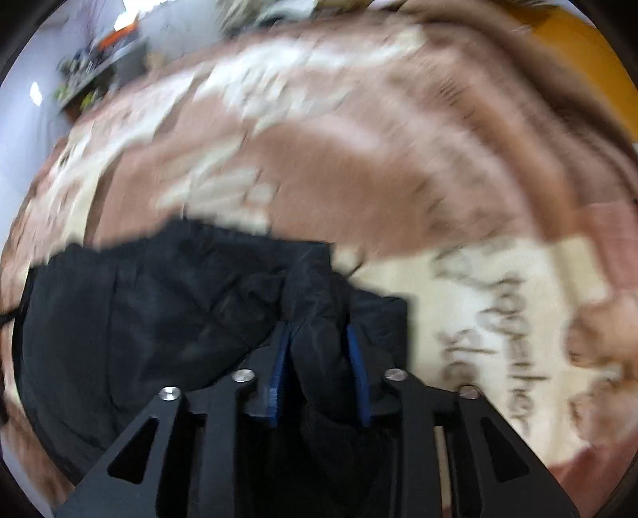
Input: Measure how far the blanket at 359,167 and the jacket at 139,318 are from each other. Give it in centimetres.
Output: The distance is about 24.3 cm.
Input: I'd like to know the distance between the spot at pixel 264,333 and the spot at pixel 485,193. Give it in centimetres.
Output: Around 23.1 cm, point to point.
Input: The blanket at 359,167 and the jacket at 139,318: which of them is farther from the lens?
Output: Probably the blanket.
